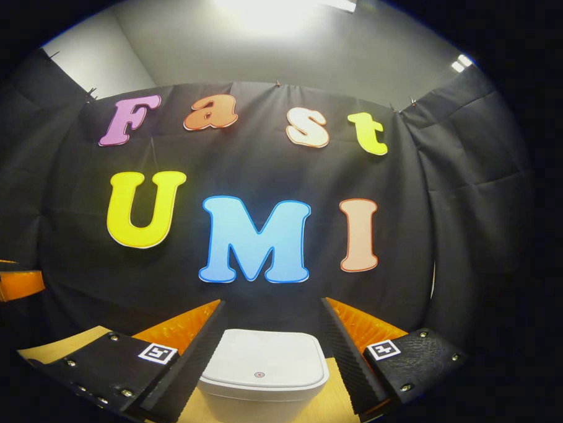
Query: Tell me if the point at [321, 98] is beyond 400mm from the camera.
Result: Yes
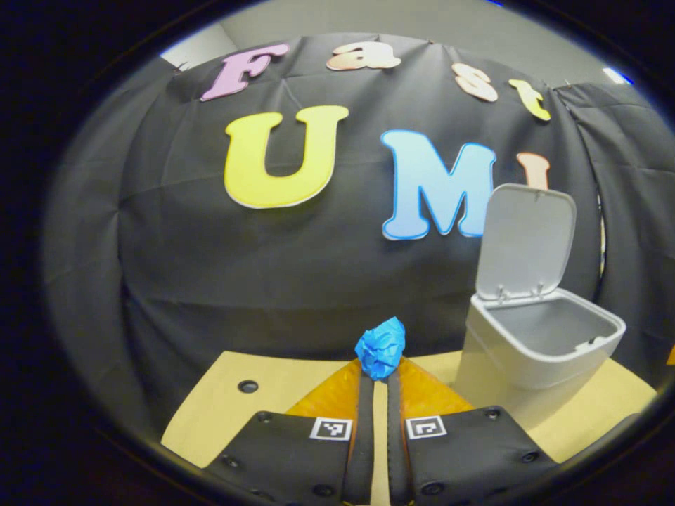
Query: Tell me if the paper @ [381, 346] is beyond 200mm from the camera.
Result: No
